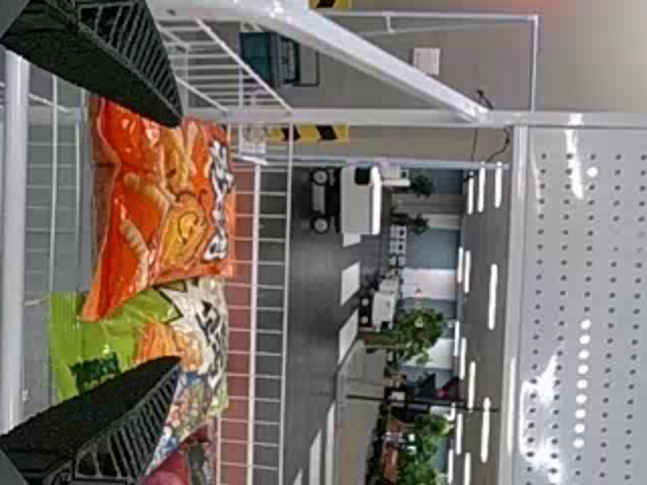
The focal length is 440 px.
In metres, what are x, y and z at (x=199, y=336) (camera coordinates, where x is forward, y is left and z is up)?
(0.411, 0.113, -0.086)

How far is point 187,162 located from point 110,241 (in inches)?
3.58

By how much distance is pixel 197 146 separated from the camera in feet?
1.244

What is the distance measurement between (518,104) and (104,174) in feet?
6.667

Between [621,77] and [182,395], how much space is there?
2.252 metres

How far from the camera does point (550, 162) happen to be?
0.467m

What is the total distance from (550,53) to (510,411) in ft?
6.499

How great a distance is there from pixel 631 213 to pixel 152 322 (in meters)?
0.492

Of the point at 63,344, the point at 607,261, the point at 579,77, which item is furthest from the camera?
the point at 579,77

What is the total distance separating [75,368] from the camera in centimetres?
29.9

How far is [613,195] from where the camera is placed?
1.492ft

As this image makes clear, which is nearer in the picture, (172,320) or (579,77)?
(172,320)

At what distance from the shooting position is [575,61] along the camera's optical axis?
1.901 m

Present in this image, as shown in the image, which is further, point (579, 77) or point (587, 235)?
point (579, 77)

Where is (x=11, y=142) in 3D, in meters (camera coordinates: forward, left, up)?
(0.283, 0.191, 0.062)

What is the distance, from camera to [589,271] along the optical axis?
0.463 metres

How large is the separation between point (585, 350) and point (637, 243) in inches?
5.20

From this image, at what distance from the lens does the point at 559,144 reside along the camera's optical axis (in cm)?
46.4

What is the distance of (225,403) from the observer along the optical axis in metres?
0.474

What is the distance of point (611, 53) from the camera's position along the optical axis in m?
1.862

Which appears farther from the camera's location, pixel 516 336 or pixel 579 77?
pixel 579 77

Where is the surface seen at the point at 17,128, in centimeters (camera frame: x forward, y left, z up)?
(28.3, 18.8, 7.1)

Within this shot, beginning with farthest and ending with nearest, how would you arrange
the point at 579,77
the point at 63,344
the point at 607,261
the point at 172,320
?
the point at 579,77, the point at 607,261, the point at 172,320, the point at 63,344
